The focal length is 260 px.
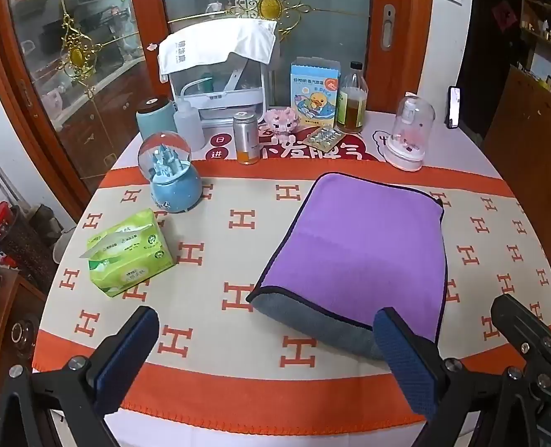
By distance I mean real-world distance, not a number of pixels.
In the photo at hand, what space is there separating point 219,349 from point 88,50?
101.3 centimetres

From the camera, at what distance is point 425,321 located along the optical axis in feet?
1.050

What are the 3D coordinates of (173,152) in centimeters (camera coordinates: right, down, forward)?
(-17.6, -12.7, 41.1)

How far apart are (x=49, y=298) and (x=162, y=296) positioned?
270 millimetres

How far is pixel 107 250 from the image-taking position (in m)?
0.335

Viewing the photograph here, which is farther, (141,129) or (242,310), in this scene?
(141,129)

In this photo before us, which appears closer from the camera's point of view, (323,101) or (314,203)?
(314,203)

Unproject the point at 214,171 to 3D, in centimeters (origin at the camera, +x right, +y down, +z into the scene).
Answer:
(-13.4, -11.6, 54.6)

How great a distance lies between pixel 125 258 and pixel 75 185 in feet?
3.603

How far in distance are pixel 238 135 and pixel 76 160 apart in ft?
3.289

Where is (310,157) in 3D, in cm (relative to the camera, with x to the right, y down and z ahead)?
(8.1, -15.2, 57.4)

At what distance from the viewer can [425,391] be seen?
0.061 metres

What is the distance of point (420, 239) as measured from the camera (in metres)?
0.410

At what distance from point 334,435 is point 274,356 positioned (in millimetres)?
138

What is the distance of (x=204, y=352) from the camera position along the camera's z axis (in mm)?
306

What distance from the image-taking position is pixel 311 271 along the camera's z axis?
1.253ft

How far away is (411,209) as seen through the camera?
1.475 feet

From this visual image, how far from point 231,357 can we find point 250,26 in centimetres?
67.4

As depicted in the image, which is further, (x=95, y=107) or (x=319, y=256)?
(x=95, y=107)

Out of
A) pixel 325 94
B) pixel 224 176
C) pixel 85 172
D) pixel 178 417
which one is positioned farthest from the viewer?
pixel 85 172

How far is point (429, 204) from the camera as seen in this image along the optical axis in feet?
1.473

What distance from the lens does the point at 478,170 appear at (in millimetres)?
572

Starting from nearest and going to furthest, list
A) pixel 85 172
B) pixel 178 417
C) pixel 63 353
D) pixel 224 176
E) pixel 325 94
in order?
pixel 178 417 → pixel 63 353 → pixel 224 176 → pixel 325 94 → pixel 85 172
